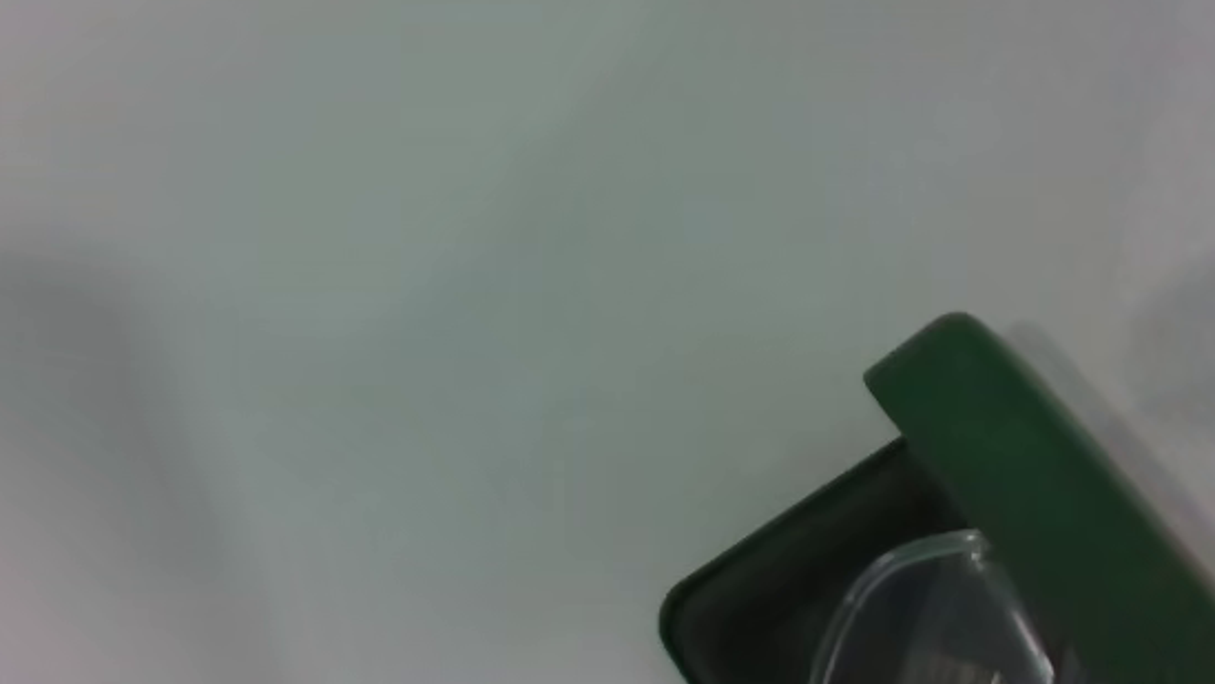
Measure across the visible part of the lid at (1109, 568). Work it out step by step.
True size: about 1.8 cm
Edges: (1047, 618), (1163, 526)
Apparent size = sqrt((1163 - 1047)^2 + (618 - 526)^2) = 148 px
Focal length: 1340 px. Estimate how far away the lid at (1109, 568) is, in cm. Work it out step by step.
Depth = focal length * true size / apparent size = 1340 * 1.8 / 148 = 16.3 cm
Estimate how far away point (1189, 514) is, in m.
0.23
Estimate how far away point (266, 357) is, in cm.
28.8
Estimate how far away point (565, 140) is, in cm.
28.7
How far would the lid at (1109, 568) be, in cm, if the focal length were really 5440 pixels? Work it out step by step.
Depth = focal length * true size / apparent size = 5440 * 1.8 / 148 = 66.2 cm
